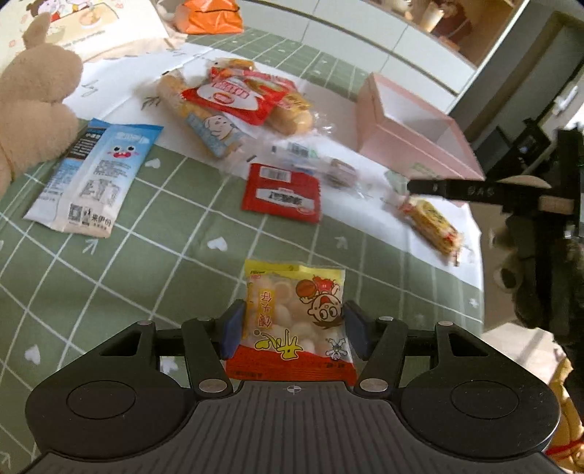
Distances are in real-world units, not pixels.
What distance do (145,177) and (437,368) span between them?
25.0 cm

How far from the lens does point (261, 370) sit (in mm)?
122

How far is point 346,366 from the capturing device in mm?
125

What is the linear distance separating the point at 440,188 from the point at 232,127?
0.625 feet

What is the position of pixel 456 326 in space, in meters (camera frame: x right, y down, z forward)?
(0.060, 0.031, 0.083)

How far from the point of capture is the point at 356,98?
0.457 meters

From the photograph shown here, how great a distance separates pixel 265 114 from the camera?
26.6 centimetres

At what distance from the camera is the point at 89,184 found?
0.581 ft

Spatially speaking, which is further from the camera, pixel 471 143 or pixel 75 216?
pixel 471 143

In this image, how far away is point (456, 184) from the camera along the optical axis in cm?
18.8

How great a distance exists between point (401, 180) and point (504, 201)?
0.195m

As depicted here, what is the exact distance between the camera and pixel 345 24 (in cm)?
95.4

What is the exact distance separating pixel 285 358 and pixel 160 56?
1.567 ft

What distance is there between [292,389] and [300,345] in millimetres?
71

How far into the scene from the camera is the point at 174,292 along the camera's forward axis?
0.177 m

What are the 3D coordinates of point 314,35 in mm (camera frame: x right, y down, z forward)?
(110, -981, 1026)

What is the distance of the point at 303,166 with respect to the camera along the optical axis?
0.911 ft

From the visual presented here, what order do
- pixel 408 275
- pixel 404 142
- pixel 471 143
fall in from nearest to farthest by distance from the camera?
pixel 408 275
pixel 404 142
pixel 471 143

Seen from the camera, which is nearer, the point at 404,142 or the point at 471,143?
the point at 404,142

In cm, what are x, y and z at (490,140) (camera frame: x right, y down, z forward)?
(160.4, -81.0, 166.6)

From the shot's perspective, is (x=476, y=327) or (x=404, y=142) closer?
(x=476, y=327)

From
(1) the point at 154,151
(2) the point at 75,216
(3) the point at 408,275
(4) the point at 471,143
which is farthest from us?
(4) the point at 471,143

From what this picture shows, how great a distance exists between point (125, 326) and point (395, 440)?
17.3cm
